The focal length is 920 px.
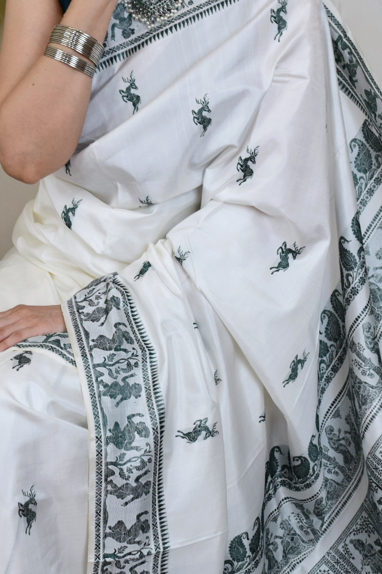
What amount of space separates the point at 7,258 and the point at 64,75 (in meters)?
0.42

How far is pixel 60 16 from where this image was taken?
160cm

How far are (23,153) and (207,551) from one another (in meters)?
0.70

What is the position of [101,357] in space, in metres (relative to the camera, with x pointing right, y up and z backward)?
(-0.13, -0.10, -1.39)

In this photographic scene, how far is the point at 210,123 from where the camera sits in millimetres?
1561

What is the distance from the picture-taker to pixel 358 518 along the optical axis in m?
1.72

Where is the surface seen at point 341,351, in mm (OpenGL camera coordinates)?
(273, -116, -1694)

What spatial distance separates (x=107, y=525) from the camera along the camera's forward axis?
1.40 metres

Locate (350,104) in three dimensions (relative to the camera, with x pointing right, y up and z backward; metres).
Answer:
(0.28, 0.33, -1.62)

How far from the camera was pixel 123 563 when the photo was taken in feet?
4.68

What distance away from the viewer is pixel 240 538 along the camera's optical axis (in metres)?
1.60

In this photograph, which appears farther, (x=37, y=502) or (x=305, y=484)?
(x=305, y=484)

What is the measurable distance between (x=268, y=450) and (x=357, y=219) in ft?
1.48

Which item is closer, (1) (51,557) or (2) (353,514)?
(1) (51,557)

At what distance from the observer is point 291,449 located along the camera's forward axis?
5.35ft

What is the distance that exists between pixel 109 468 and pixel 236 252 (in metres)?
0.39

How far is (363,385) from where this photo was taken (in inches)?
63.8

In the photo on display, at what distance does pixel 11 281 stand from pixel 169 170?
0.35m

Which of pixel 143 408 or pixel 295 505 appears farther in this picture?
pixel 295 505

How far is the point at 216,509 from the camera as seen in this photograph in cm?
147

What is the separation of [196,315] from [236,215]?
0.58 feet
